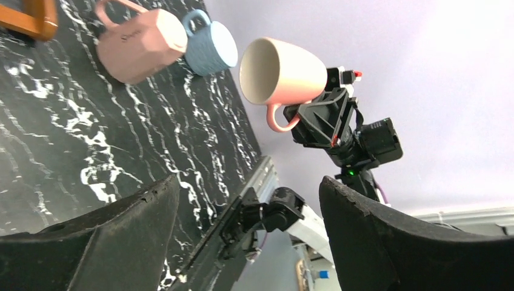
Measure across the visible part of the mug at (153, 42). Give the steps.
Physical span ≈ 12.5 cm
Edge pixels: (99, 42), (186, 42)
Apparent span = 186 - 99 = 87 px
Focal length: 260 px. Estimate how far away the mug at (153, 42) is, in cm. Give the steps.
Depth = focal length * physical span / apparent span = 260 * 12.5 / 87 = 37.4 cm
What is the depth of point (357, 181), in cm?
47.2
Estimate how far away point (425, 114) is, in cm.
68.0
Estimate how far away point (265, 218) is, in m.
0.55
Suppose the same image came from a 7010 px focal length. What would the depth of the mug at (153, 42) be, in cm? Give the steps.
Depth = focal length * physical span / apparent span = 7010 * 12.5 / 87 = 1007.2 cm
